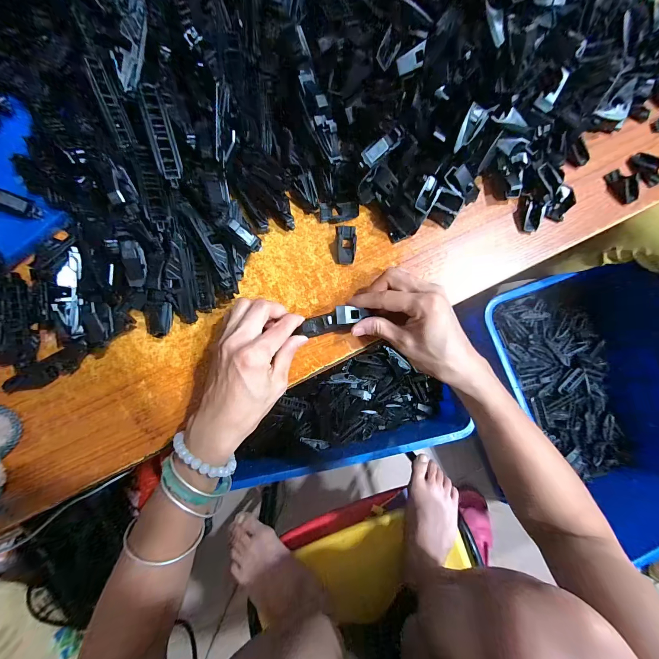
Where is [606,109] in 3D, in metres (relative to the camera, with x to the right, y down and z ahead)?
(0.303, -0.240, 0.318)

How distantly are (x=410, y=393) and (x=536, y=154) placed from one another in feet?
1.63

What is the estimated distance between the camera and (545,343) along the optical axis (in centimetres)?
65.6

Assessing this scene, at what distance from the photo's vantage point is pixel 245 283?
300mm

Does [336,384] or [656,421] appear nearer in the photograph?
[336,384]

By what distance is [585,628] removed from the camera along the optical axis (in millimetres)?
162

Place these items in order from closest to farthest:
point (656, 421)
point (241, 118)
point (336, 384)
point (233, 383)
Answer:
point (233, 383) < point (241, 118) < point (336, 384) < point (656, 421)

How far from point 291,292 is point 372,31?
0.25 metres

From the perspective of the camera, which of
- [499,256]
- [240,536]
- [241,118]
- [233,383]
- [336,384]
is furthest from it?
[336,384]

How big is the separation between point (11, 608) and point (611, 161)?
3.568 feet

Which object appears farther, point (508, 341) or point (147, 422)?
point (508, 341)

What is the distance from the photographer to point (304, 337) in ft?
0.93

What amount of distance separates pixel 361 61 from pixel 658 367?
3.044 feet

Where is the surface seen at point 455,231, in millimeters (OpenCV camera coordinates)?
(137, -107, 316)

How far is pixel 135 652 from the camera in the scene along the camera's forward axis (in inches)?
8.60

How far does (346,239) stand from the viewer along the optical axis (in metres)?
0.31

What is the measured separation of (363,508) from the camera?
1.850 feet

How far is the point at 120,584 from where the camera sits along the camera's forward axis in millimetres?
230

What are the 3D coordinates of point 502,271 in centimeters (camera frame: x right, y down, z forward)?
(18.6, -6.2, 31.2)

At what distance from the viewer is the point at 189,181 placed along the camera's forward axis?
10.21 inches

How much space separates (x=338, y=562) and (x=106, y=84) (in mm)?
646

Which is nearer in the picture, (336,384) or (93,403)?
(93,403)

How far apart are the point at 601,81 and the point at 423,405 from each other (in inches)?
22.02
